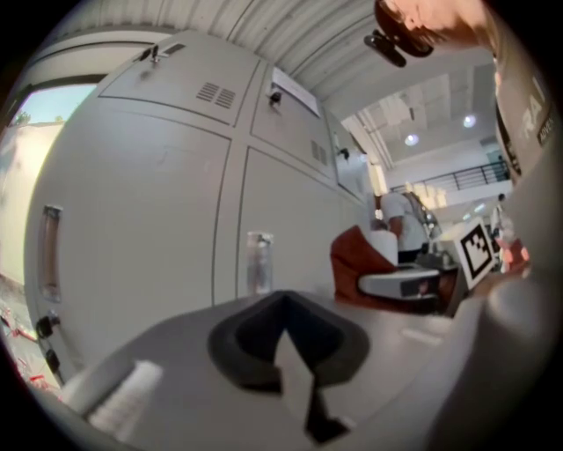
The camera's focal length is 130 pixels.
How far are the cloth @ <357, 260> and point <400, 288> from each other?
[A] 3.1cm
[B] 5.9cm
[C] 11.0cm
[B] 5.9cm
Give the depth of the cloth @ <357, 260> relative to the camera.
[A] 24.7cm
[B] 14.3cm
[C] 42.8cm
[B] 14.3cm
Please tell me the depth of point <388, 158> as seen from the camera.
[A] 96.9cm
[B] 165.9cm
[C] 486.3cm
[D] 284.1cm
[C] 486.3cm
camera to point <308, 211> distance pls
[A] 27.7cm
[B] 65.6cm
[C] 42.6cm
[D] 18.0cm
[A] 27.7cm
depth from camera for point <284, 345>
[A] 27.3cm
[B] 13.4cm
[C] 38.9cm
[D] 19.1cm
[D] 19.1cm
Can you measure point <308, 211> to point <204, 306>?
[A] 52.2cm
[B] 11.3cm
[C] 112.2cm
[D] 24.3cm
[D] 24.3cm
